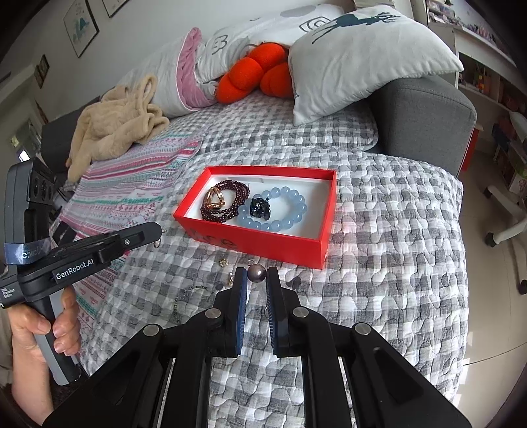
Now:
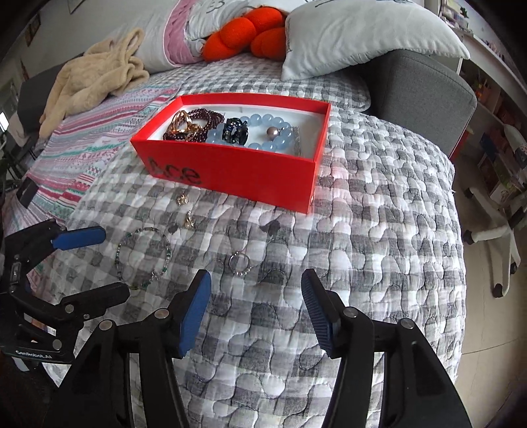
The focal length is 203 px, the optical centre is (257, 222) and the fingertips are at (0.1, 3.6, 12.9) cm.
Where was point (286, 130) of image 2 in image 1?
[300, 203]
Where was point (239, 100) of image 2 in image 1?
[259, 171]
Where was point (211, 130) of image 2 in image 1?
[241, 207]
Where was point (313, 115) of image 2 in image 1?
[322, 182]
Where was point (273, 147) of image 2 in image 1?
[290, 221]
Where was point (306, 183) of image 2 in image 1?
[317, 253]
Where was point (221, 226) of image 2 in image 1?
[257, 284]
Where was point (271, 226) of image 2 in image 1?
[294, 282]
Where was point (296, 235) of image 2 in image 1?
[314, 287]
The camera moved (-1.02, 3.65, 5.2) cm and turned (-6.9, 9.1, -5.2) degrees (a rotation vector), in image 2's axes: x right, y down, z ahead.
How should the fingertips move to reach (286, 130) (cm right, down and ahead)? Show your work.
Match in image 1: (300, 203)
Lens distortion: too large to triangulate
Estimated depth ≈ 15.9 cm
Right of the camera ≈ 2.5 cm
Down from the camera ≈ -7.9 cm
Offset = (right, down, depth) - fingertips = (2.5, -7.9, 15.9) - (0.1, 3.6, 12.9) = (2.4, -11.5, 3.0) cm
Between the fingers? no
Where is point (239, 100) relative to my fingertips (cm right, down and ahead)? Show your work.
Match in image 1: (259, 171)
Lens distortion: too large to triangulate
Estimated depth ≈ 19.1 cm
Right of the camera ≈ -2.0 cm
Down from the camera ≈ -13.3 cm
Offset = (right, down, depth) - fingertips = (-2.0, -13.3, 19.1) - (0.1, 3.6, 12.9) = (-2.1, -16.9, 6.2) cm
Between the fingers? no
